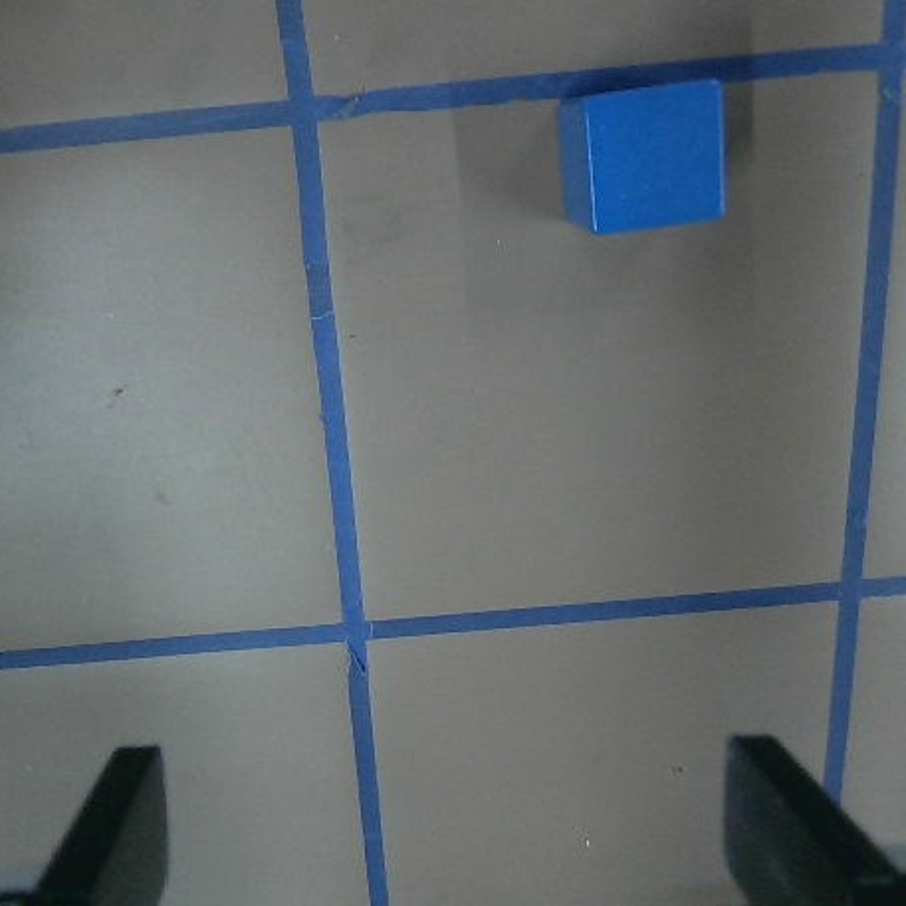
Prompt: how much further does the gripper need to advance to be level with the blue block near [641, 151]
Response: approximately 188 millimetres

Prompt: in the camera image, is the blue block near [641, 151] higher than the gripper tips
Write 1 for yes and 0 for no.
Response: 1

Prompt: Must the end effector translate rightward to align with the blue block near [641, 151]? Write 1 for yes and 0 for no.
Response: 1

